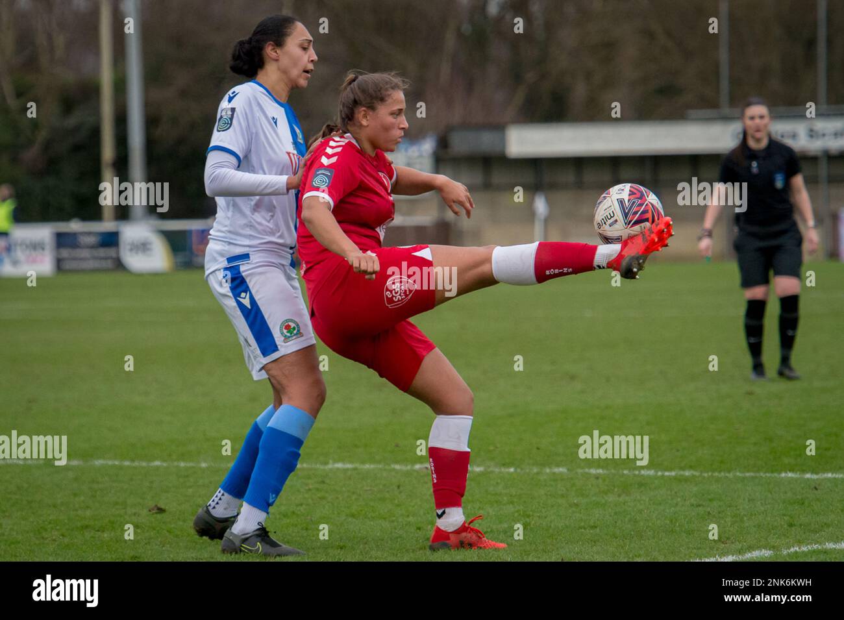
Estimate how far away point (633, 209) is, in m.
9.531
